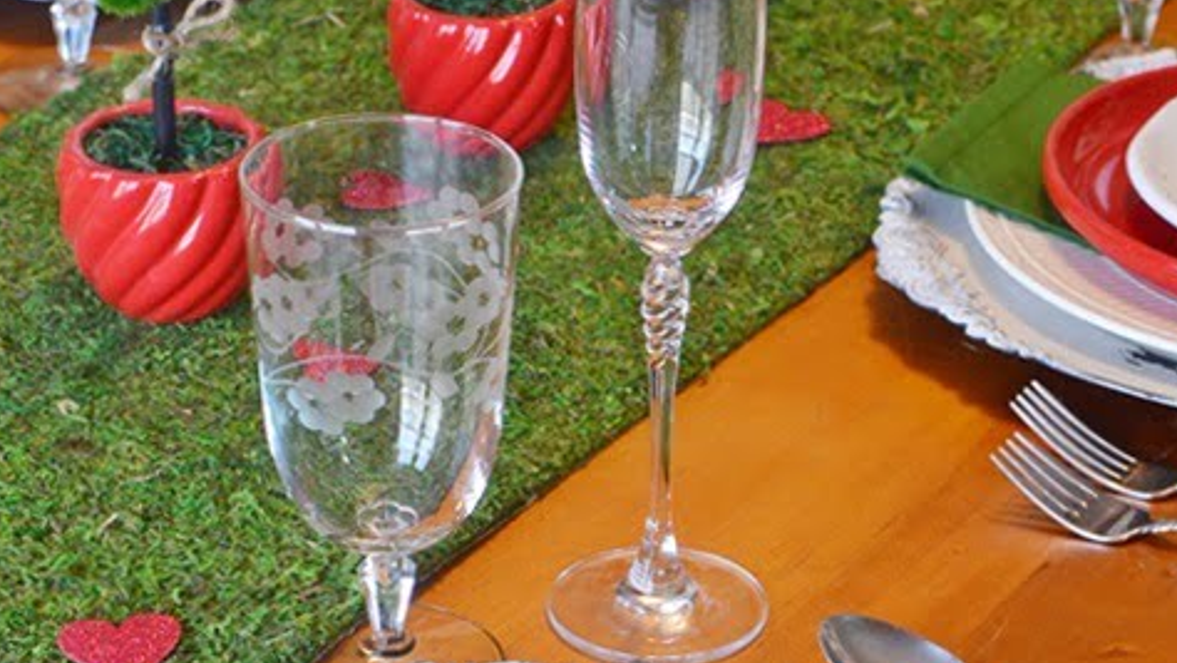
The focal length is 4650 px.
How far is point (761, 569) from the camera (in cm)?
141.0
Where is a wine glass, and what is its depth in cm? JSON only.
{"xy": [666, 182], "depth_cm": 135.5}
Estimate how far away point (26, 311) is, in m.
1.534
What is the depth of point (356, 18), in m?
1.798
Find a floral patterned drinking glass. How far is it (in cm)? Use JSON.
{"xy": [386, 341], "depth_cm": 125.4}
